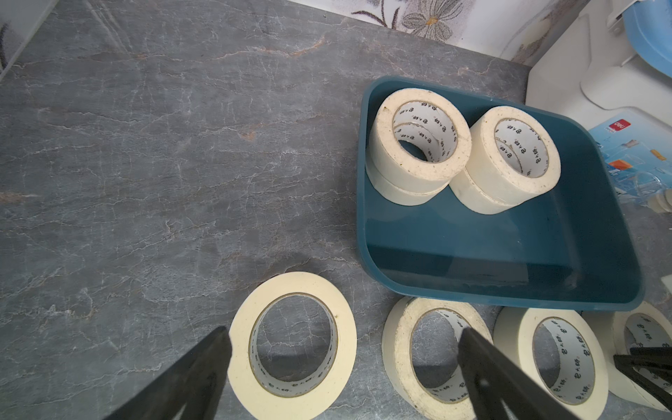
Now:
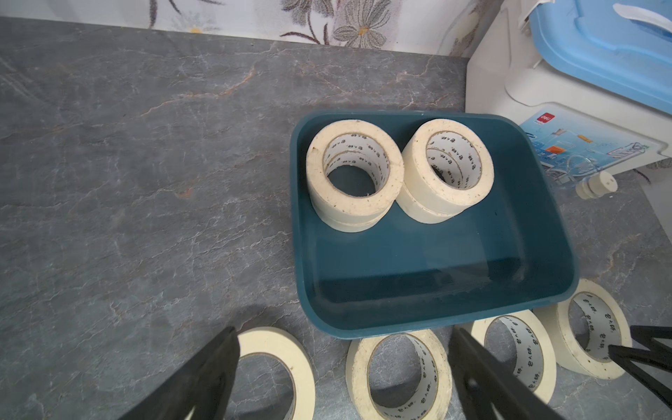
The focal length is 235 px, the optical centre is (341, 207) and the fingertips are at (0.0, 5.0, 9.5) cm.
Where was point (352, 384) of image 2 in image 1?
[395, 348]
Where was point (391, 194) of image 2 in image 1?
[457, 165]
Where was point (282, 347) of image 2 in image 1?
[329, 294]
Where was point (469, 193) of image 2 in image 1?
[535, 182]
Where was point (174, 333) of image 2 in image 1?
[221, 262]
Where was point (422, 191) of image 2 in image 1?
[485, 172]
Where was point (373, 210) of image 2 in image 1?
[438, 176]
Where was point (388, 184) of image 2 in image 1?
[455, 156]
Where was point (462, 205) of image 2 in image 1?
[527, 192]
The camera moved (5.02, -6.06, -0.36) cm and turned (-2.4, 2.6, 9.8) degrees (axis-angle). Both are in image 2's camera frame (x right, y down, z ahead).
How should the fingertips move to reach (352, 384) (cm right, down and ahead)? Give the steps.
In image 1: (395, 348)
Lens distortion: small
With the camera's turn undone = (395, 348) rotated by (2.4, -2.6, -9.8) degrees = (404, 324)
Disparity in y = 324 - 384 = -60 px
Pixels from centre = 324 - 207 = 117 px
Depth = (focal length * move down - pixels from centre * move ahead) / disparity = (235 * (-6.06) - 117 * (-0.36)) / (-60) = (-1424.1 - (-42.12)) / (-60) = -1381.98 / (-60) = 23.0 cm
Right of the camera ~ 1.1 cm
Down from the camera ~ 16.3 cm
Offset = (right, down, depth) - fingertips = (1.1, 16.3, 23.0) - (0.0, 5.0, 9.5) = (1.1, 11.3, 13.5) cm
Between the fingers? no
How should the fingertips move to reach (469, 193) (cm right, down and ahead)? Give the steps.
In image 1: (535, 182)
Lens distortion: small
With the camera's turn undone = (535, 182) rotated by (2.4, -2.6, -9.8) degrees = (512, 142)
Disparity in y = 142 - 193 = -51 px
Pixels from centre = 142 - 207 = -65 px
Depth = (focal length * move down - pixels from centre * move ahead) / disparity = (235 * (-6.06) - (-65) * (-0.36)) / (-51) = (-1424.1 - 23.4) / (-51) = -1447.5 / (-51) = 28.4 cm
Right of the camera ~ 15.4 cm
Down from the camera ~ -1.5 cm
Offset = (right, down, depth) - fingertips = (15.4, -1.5, 28.4) - (0.0, 5.0, 9.5) = (15.4, -6.5, 18.9) cm
Between the fingers? no
